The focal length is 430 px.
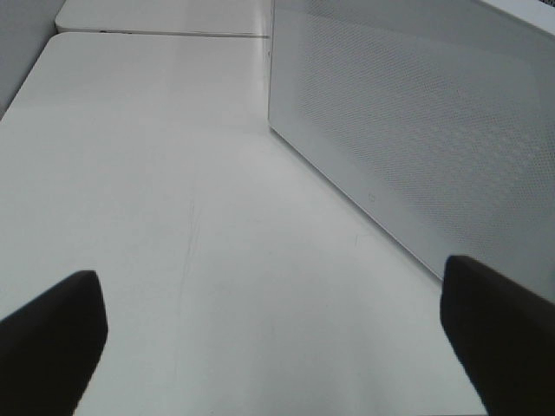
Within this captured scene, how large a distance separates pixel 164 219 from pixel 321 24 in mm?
245

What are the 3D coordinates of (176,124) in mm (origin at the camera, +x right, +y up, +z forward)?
(-127, 83, 547)

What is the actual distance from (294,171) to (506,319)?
0.412 metres

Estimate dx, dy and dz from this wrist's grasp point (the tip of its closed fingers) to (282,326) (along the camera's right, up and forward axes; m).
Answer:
(0.006, -0.088, 0.253)

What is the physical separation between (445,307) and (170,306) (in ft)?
1.001

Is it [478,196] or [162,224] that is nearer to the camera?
[478,196]

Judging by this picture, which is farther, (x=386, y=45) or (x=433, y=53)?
(x=386, y=45)

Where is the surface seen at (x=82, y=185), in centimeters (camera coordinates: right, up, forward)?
(-21.1, 0.4, 47.1)

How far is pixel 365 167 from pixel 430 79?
12.5cm

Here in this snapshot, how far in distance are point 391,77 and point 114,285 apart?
30.2 centimetres

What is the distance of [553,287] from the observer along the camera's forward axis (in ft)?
1.003

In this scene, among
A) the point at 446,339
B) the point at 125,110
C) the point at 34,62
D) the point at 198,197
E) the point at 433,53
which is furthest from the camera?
the point at 34,62

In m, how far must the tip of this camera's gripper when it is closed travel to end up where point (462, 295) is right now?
0.049

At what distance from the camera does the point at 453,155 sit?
329mm

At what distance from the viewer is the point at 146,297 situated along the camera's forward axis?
38.6cm

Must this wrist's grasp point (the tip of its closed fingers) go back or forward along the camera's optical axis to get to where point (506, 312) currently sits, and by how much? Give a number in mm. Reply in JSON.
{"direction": "back", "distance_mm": 28}

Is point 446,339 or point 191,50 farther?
point 191,50

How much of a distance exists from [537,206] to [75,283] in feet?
0.955

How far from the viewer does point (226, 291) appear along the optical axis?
39.3 cm

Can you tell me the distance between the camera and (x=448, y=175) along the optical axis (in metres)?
0.341

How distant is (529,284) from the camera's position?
0.322 meters

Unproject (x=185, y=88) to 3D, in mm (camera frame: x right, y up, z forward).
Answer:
(-126, 140, 598)

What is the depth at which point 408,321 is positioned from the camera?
15.05 inches

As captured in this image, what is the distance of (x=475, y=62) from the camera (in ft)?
0.925

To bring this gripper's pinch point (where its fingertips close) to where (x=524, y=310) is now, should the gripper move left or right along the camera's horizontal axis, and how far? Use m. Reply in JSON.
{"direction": "right", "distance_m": 0.051}

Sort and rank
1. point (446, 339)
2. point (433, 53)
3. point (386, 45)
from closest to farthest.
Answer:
1. point (433, 53)
2. point (386, 45)
3. point (446, 339)

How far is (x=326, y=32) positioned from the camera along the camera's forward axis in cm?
38.3
